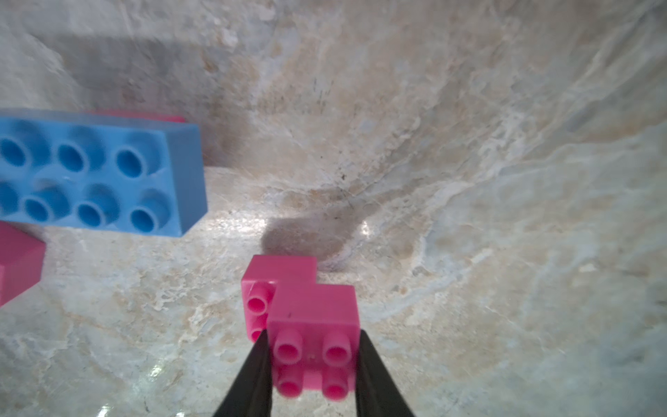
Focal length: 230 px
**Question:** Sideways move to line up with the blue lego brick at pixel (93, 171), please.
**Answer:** 6 centimeters to the left

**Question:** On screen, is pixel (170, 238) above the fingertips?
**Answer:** yes

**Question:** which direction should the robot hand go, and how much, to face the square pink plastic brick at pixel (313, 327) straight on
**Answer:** 0 centimeters to the left; 2 centimeters up

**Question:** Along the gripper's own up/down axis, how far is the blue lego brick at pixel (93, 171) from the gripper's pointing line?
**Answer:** 7 centimeters up

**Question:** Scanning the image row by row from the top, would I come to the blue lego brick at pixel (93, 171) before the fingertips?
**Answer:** yes

